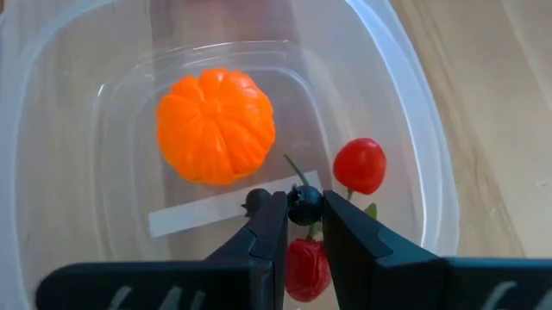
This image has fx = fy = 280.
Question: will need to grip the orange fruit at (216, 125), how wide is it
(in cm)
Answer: 4.9 centimeters

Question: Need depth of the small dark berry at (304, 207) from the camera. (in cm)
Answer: 10.2 centimeters

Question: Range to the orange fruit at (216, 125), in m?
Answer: 0.113 meters

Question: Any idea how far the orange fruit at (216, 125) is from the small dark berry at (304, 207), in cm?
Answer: 4.8 centimeters

